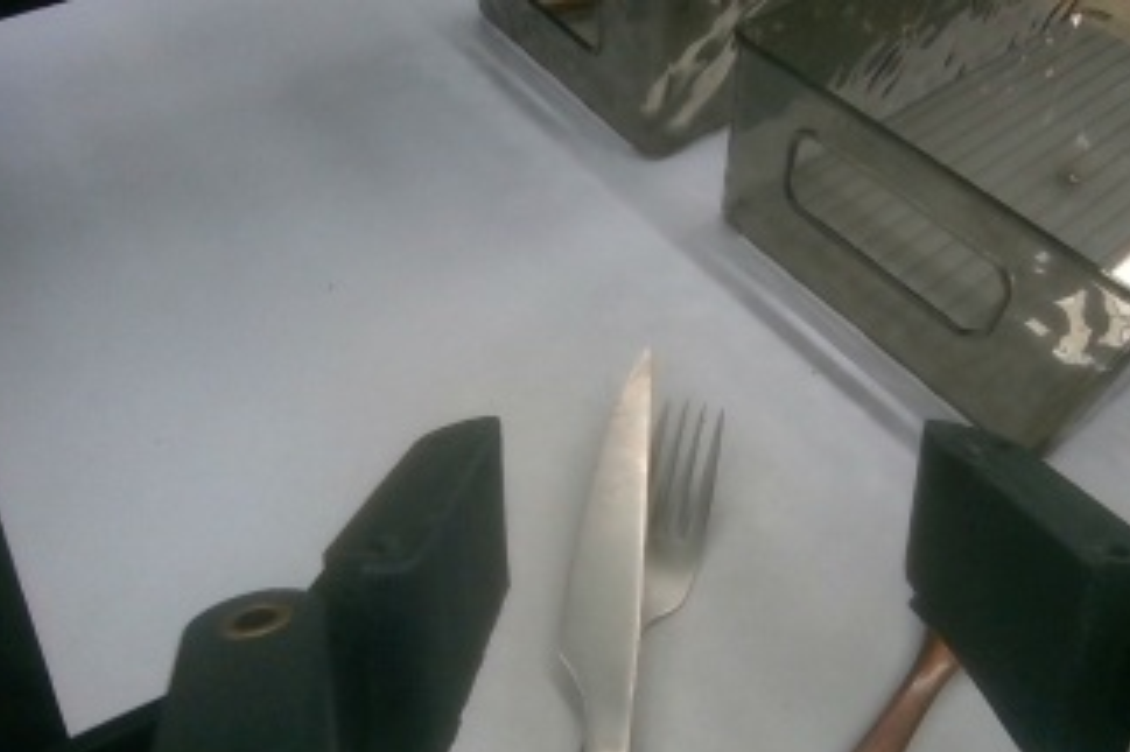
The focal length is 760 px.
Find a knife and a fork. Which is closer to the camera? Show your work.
Knife: pixel (606, 575), depth ≈ 20.4 cm
Fork: pixel (683, 452), depth ≈ 24.4 cm
Compare the depths: 20.4 < 24.4
Answer: knife
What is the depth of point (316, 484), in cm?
23.8
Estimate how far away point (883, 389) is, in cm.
25.7
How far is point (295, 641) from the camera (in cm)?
6.3
